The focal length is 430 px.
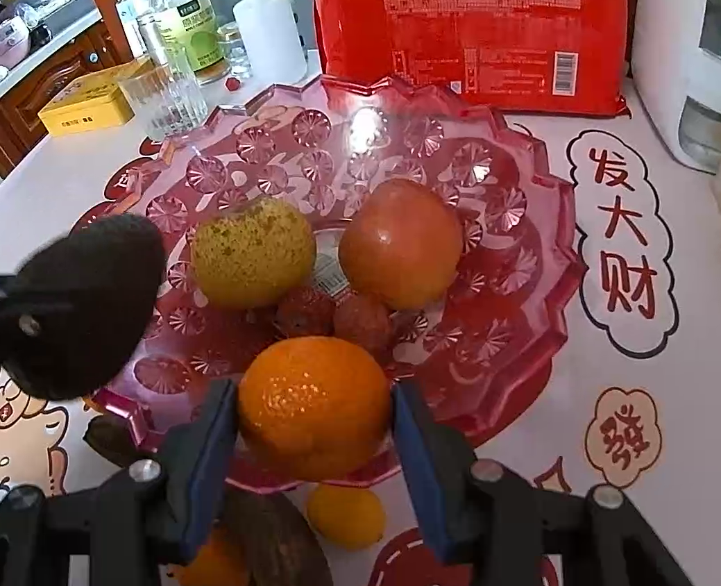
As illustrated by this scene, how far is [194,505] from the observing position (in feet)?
0.229

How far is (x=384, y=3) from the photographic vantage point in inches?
10.75

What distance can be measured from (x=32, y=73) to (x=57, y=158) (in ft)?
3.192

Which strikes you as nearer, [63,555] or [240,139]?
[63,555]

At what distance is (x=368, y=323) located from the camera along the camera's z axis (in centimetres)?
20.9

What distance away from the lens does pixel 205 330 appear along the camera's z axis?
0.764ft

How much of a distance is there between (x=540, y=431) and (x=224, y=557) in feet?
0.533

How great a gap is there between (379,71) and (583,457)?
317 mm

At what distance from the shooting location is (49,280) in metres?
0.110

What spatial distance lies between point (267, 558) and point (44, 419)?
203mm

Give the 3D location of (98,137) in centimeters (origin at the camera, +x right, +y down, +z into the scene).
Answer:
(-33.4, -20.2, 44.5)

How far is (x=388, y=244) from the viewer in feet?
0.681

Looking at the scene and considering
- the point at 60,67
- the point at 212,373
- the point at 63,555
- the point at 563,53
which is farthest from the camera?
the point at 60,67

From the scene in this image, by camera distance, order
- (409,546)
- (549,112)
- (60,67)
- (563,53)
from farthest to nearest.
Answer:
1. (60,67)
2. (549,112)
3. (563,53)
4. (409,546)

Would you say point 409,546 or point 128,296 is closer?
point 128,296

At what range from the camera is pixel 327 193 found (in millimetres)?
302

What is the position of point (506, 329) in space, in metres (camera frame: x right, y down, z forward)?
(0.063, 0.016, 0.176)

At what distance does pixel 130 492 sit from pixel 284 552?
103 mm

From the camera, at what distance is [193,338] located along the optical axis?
22.4 centimetres

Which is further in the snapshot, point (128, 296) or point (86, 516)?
point (128, 296)

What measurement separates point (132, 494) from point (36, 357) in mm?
74

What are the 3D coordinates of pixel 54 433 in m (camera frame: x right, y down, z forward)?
(-0.203, 0.098, 0.220)

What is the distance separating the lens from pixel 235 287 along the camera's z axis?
217 millimetres
